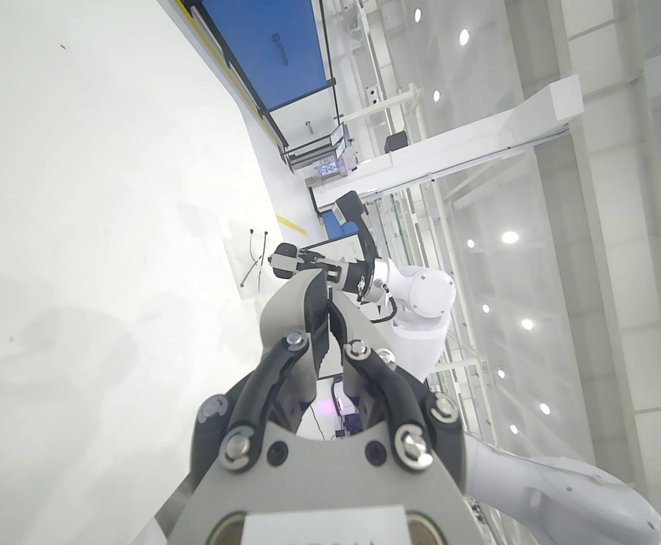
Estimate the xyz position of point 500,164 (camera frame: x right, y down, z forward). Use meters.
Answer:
(2.471, -1.802, 3.310)

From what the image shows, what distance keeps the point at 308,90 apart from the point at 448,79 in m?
2.592

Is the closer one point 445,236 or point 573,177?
point 573,177

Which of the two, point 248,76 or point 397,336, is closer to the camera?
point 397,336

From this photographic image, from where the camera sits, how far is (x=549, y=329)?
10.468 feet

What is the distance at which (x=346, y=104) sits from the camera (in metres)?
4.276

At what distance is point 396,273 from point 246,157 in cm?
42.6

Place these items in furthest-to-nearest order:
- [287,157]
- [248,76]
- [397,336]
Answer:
[287,157]
[248,76]
[397,336]

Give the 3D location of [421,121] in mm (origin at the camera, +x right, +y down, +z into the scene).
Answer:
(1808, -3295, 4508)

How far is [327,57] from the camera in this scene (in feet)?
8.547

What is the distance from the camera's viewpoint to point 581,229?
255.3cm

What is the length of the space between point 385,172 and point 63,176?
3.910 m

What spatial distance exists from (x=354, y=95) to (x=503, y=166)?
285.4cm

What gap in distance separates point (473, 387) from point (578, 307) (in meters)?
2.626

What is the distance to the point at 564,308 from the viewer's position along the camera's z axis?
2.941m

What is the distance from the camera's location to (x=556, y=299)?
9.848 feet

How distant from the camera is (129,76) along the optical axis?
0.244 m

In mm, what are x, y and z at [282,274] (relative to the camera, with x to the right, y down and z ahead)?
(-74, -23, 371)

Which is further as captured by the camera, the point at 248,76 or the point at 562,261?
the point at 562,261

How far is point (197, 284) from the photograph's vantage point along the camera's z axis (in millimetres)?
263

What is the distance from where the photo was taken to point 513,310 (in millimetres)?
3687

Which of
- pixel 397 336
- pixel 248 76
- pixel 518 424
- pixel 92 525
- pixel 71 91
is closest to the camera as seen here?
pixel 92 525

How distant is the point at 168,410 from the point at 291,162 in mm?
4124
